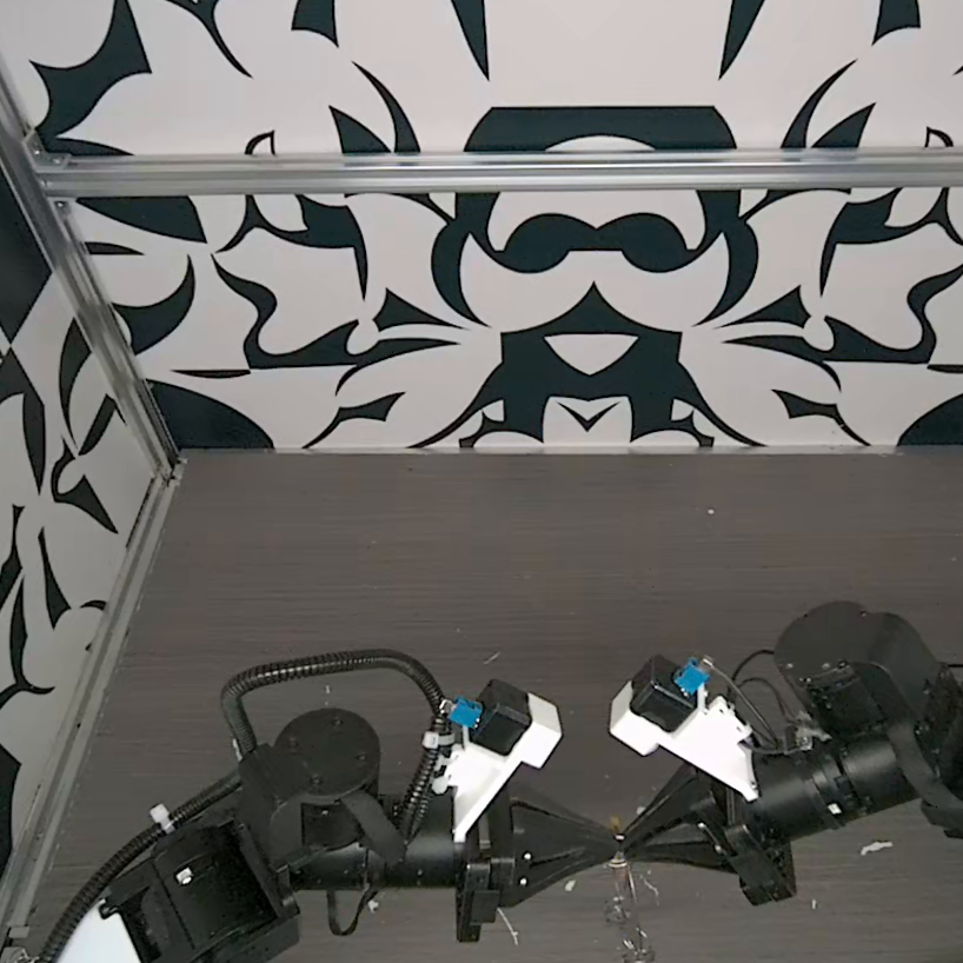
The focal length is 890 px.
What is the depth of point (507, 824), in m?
0.53
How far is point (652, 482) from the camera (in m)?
1.25
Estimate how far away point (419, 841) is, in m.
0.53
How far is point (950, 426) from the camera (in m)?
1.25
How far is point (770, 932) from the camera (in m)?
0.84
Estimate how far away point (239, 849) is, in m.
0.53
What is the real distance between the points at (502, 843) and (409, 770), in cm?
7.0
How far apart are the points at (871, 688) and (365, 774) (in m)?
0.27
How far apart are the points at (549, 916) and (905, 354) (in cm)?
82.4
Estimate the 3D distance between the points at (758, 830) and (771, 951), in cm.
39.9
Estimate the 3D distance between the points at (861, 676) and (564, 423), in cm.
82.8
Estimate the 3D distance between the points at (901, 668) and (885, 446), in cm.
90.5
